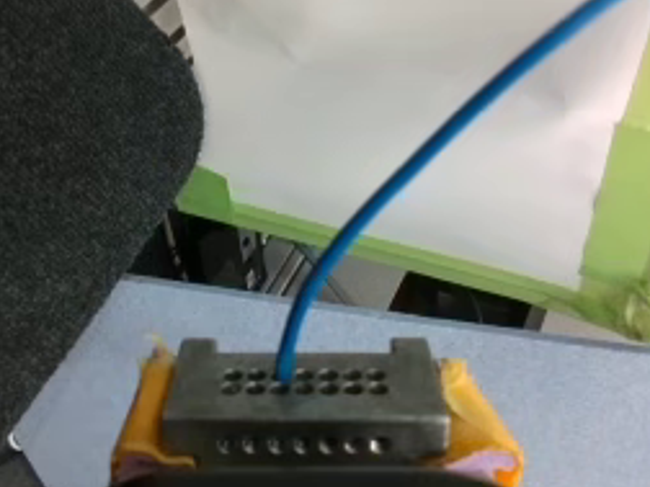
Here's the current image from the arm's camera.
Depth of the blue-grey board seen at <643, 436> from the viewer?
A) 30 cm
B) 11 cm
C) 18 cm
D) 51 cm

D) 51 cm

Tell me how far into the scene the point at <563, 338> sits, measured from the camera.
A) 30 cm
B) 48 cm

B) 48 cm

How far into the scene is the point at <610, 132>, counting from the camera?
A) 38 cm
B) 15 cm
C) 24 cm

A) 38 cm

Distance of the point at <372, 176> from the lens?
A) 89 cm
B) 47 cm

B) 47 cm

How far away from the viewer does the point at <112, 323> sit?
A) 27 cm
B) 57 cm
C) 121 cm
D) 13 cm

B) 57 cm

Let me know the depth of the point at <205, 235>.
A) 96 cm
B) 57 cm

A) 96 cm

